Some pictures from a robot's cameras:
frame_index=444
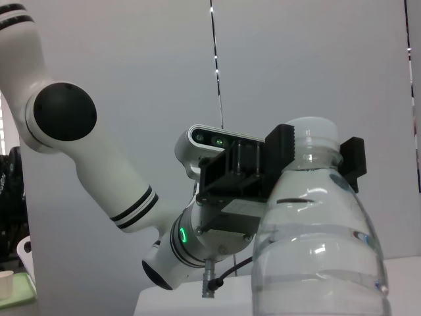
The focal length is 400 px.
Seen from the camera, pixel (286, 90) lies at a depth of 81.3 cm.
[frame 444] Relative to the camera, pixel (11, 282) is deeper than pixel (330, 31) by 64.2 cm.
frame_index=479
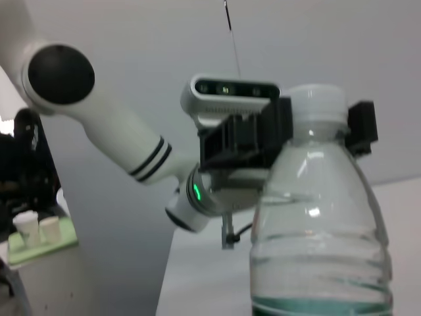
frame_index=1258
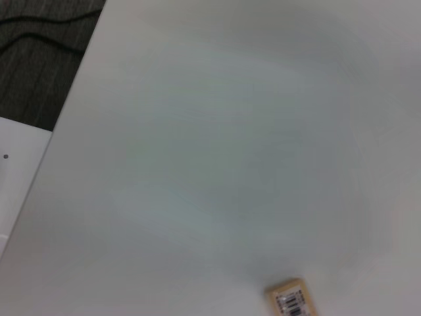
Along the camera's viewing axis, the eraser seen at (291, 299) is 22.8 cm out.
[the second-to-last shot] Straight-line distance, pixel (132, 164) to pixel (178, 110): 34.2 cm.
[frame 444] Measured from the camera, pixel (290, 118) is 81.7 cm away.
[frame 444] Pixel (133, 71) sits 79.4 cm from the camera.
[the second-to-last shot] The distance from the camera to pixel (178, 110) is 78.9 cm.
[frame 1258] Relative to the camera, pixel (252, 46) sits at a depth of 28.1 cm.
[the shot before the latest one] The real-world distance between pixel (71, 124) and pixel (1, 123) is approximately 383.1 cm.
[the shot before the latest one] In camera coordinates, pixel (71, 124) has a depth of 79.1 cm.
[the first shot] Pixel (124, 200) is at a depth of 46.4 cm.
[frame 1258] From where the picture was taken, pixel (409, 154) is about 27.8 cm away.
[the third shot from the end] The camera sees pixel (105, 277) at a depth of 80.7 cm.
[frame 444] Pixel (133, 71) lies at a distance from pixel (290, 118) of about 32.9 cm.
